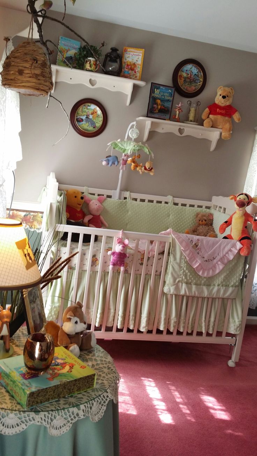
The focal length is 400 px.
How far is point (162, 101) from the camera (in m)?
3.06
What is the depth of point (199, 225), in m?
3.12
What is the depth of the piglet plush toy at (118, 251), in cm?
223.0
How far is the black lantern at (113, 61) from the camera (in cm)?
287.3
